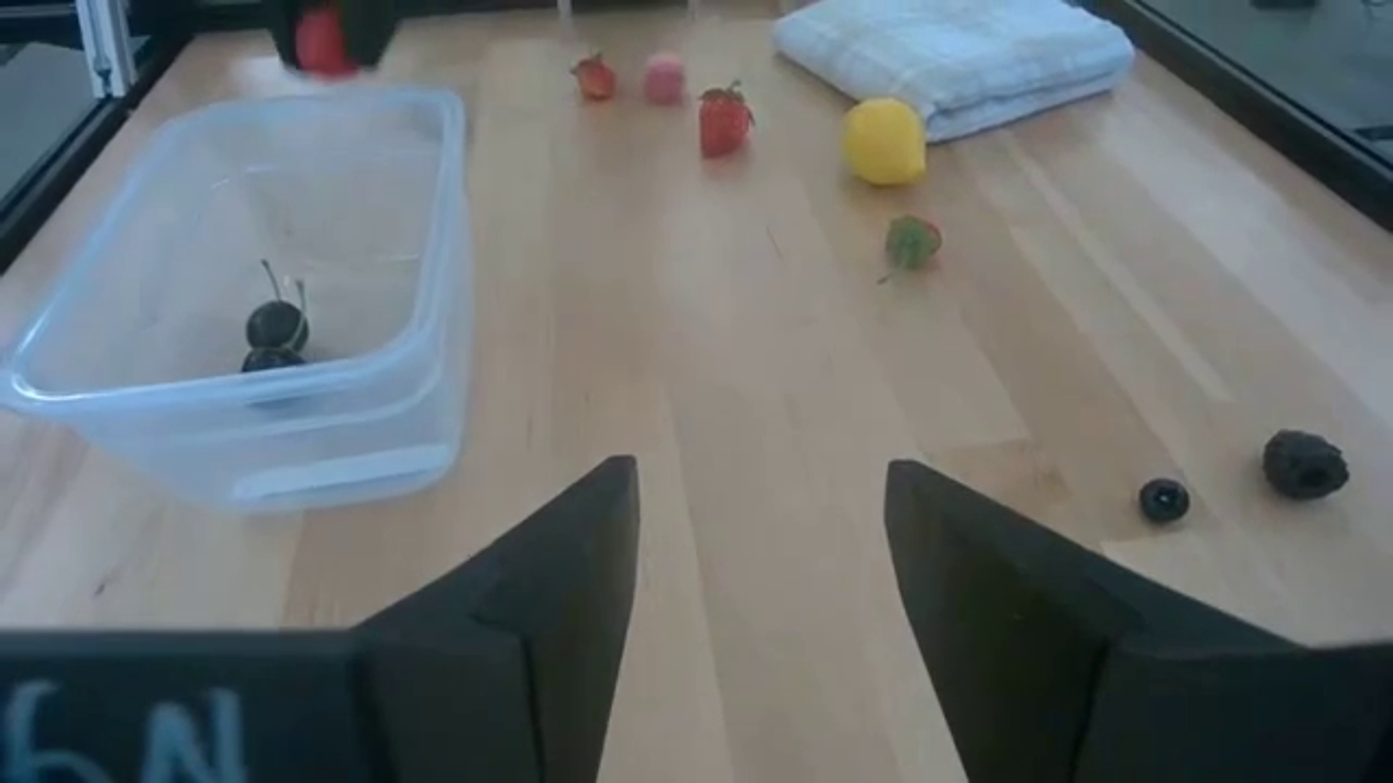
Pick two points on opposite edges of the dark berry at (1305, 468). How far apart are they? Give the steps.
Physical size ≈ 2.3 cm
Edges: (1305, 433), (1305, 499)
Size in the image = 499 - 433 = 66 px
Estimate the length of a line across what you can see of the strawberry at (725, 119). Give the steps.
Physical size ≈ 3.7 cm
Edges: (725, 88), (725, 153)
Size in the image = 153 - 88 = 65 px
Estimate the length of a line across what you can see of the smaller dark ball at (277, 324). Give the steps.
Physical size ≈ 2.4 cm
Edges: (246, 321), (307, 327)
Size in the image = √((307 - 246)² + (327 - 321)²) = 61 px
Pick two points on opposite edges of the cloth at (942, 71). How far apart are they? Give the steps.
Physical size ≈ 19.4 cm
Edges: (810, 71), (1126, 71)
Size in the image = 1126 - 810 = 316 px
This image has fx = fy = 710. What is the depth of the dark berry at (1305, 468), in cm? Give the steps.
Depth = focal length × physical size / size in the image = 710 × 2.3 / 66 = 24.7 cm
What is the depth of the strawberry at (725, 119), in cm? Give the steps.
Depth = focal length × physical size / size in the image = 710 × 3.7 / 65 = 40.4 cm
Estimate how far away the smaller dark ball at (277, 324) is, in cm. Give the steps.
Depth = focal length × physical size / size in the image = 710 × 2.4 / 61 = 27.9 cm
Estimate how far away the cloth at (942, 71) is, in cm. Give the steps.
Depth = focal length × physical size / size in the image = 710 × 19.4 / 316 = 43.6 cm
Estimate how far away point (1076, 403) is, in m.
0.28
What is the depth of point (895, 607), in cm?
22.1
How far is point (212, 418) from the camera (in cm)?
19.8
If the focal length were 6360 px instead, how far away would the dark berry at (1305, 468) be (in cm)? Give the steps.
Depth = focal length × physical size / size in the image = 6360 × 2.3 / 66 = 221.6 cm
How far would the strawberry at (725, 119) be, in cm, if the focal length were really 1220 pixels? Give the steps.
Depth = focal length × physical size / size in the image = 1220 × 3.7 / 65 = 69.4 cm
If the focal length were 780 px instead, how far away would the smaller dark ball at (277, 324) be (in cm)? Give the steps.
Depth = focal length × physical size / size in the image = 780 × 2.4 / 61 = 30.7 cm
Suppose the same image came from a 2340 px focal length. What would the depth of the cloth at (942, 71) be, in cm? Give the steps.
Depth = focal length × physical size / size in the image = 2340 × 19.4 / 316 = 143.7 cm
